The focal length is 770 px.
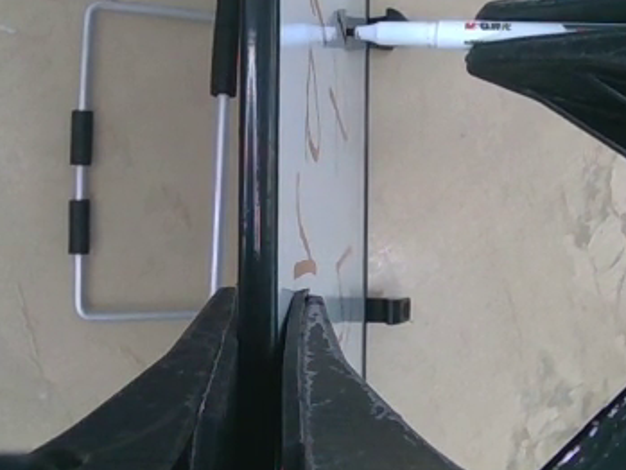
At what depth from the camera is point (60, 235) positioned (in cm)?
37.0

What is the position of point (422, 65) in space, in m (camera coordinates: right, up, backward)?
(0.064, 0.099, -0.444)

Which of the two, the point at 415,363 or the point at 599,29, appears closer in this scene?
the point at 599,29

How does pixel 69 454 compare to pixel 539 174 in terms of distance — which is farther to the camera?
pixel 539 174

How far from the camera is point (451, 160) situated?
455mm

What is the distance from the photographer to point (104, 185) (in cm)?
37.7

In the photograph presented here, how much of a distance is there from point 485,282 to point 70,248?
0.24 meters

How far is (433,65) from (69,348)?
9.99 inches

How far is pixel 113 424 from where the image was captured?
8.5cm

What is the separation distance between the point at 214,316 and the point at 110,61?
0.919ft

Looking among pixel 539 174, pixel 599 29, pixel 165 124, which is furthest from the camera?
pixel 539 174

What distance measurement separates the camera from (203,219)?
39.7 cm

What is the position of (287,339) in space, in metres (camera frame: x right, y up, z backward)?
(-0.004, -0.016, -0.117)

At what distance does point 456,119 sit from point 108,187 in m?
0.21

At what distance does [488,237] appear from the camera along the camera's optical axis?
1.540 feet

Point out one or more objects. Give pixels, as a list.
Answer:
- wire stand [81, 139]

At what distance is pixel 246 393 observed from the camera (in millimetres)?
114

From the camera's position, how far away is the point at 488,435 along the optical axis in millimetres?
478
